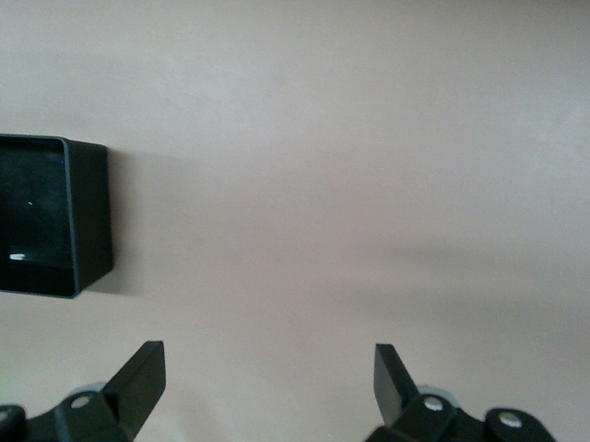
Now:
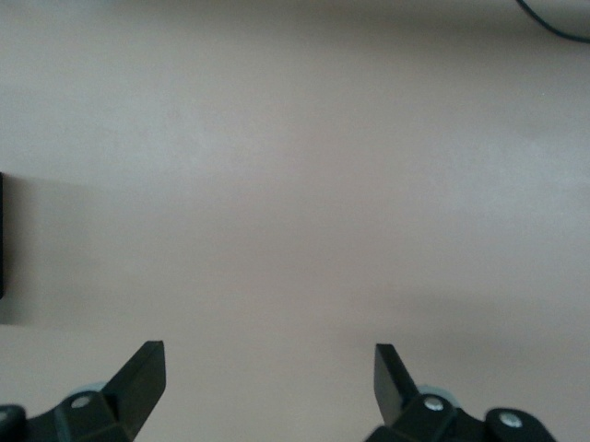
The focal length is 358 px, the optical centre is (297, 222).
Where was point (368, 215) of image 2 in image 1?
[492, 192]
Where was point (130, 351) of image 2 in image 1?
[235, 324]
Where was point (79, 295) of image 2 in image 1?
[185, 269]
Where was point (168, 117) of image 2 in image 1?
[274, 85]
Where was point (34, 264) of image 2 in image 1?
[141, 238]
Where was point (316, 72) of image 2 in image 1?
[443, 29]
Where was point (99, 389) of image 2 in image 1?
on the gripper
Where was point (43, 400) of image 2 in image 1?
hidden
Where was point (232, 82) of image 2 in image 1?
[346, 44]
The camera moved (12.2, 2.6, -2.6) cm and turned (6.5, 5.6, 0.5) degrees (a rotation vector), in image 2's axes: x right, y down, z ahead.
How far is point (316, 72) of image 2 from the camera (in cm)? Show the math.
In image 1: (443, 29)
Lens distortion: small
With the camera's turn undone = (443, 29) rotated by (-6.5, -5.6, -0.5) degrees = (396, 83)
Shift in x = 396 - 316 = 80 px
Pixels from centre = 396 - 297 = 99 px
Depth = (focal length * move right - pixels from centre * move ahead) / shift = (358 * 12.2 - 99 * (-2.6)) / 80 = (4367.6 - (-257.4)) / 80 = 4625 / 80 = 57.8 cm
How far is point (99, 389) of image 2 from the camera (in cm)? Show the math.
In image 1: it moves with the camera, so can't triangulate
Depth: about 11.4 cm
